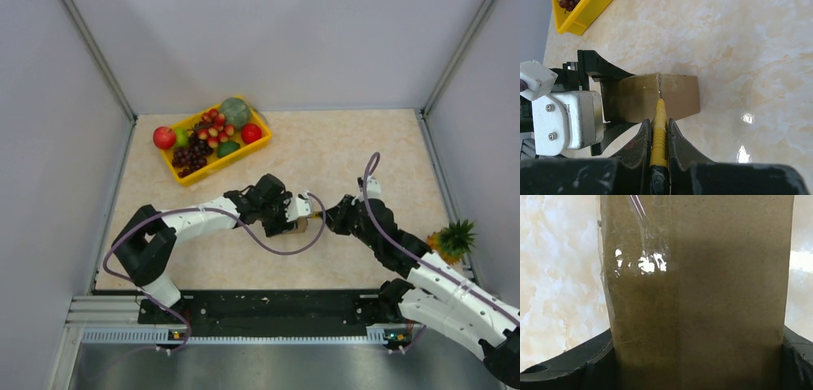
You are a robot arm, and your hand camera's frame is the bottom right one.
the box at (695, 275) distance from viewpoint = 87 mm.
